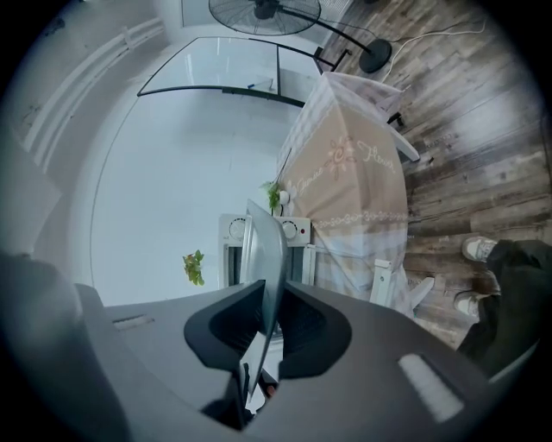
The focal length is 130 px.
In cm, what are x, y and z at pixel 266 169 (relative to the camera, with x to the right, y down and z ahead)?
(-4.8, -31.5, 83.2)

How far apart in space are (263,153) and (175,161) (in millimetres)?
588

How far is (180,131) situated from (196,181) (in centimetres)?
43.7

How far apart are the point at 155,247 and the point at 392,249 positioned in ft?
3.372

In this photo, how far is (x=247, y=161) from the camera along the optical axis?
31.74 inches

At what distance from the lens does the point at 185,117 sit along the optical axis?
0.726m

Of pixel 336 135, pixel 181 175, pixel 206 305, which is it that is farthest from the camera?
pixel 181 175

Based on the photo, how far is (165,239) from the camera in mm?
616

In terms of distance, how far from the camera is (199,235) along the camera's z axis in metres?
0.674

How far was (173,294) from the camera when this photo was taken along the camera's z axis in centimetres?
58.0

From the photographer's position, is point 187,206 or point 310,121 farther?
point 187,206

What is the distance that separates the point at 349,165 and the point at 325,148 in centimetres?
11.7

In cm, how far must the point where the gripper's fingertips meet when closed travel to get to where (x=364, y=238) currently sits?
20.9

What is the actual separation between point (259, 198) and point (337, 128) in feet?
1.927

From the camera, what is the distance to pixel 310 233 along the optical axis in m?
0.399

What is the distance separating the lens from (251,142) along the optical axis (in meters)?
0.831

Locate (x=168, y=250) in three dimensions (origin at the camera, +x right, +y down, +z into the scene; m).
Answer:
(-0.601, 0.191, 0.613)

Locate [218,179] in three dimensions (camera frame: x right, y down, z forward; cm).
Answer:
(-33.8, -23.3, 74.4)

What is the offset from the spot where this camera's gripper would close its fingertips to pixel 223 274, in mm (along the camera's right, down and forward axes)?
(-117, 89, 188)

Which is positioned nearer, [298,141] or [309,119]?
[309,119]

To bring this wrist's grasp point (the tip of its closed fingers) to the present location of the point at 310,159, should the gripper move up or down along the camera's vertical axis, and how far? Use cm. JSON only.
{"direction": "up", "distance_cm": 24.7}

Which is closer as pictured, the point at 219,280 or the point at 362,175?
the point at 362,175

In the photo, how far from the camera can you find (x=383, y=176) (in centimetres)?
25.6

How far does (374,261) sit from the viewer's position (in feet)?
0.712

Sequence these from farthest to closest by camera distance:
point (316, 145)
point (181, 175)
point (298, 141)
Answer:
point (181, 175) > point (298, 141) > point (316, 145)

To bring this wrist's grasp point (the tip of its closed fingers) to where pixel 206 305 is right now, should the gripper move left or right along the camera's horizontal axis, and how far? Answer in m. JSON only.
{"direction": "left", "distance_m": 0.031}

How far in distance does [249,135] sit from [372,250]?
3.168ft
